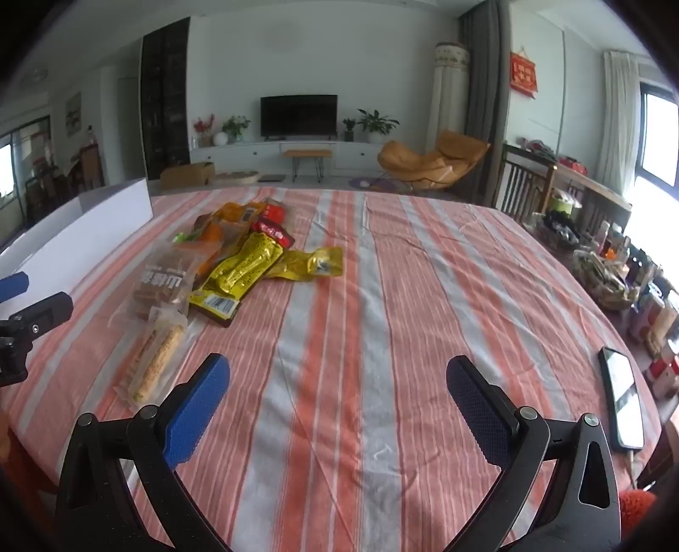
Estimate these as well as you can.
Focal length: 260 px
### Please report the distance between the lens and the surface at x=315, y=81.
2.3 metres

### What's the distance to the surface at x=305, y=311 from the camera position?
0.3 metres

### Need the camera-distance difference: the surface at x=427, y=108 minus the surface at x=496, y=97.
0.7 metres

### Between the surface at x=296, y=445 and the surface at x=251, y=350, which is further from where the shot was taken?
the surface at x=251, y=350

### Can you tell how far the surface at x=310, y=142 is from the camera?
2.5 metres

